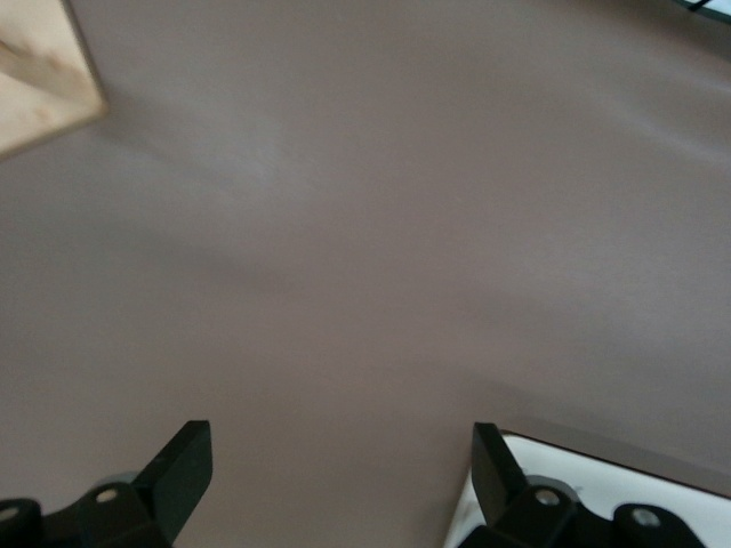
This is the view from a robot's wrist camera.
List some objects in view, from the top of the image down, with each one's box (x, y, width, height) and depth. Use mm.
beige wooden board: [0, 0, 105, 155], 451 mm
white rectangular board: [444, 434, 287, 114], 458 mm

